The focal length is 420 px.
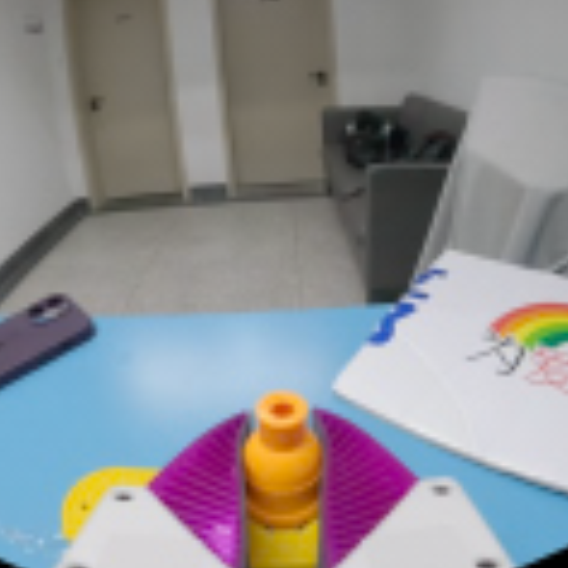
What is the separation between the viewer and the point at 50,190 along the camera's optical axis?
9.492 feet

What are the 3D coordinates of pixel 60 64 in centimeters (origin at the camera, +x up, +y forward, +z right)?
(176.5, 274.4, -183.0)

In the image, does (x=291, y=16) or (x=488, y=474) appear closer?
(x=488, y=474)

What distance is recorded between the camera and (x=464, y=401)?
236 millimetres

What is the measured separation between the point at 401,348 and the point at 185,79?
3205 mm

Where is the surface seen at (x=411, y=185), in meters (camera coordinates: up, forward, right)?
(0.353, 1.454, 0.466)

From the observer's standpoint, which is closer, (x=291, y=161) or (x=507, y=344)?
(x=507, y=344)

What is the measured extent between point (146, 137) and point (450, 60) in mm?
2409

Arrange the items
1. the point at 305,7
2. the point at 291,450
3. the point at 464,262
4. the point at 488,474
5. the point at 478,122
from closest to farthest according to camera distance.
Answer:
the point at 291,450, the point at 488,474, the point at 464,262, the point at 478,122, the point at 305,7

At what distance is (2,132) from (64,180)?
3.042 ft

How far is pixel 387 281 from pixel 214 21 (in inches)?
95.17

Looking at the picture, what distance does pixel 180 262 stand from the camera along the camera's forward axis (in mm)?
2332

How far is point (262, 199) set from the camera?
3.21m

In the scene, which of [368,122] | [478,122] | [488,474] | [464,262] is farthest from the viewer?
[368,122]

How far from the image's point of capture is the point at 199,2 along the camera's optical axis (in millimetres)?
2643

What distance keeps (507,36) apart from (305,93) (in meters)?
1.81

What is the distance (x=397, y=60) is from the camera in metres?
2.90

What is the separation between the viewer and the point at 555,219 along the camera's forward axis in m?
0.57

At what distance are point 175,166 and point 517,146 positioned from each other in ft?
9.99

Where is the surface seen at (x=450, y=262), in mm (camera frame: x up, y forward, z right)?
(19, 393, 164)

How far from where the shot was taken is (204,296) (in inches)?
78.44

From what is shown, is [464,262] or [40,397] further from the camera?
[464,262]

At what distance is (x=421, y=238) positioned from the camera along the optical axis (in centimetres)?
156.2
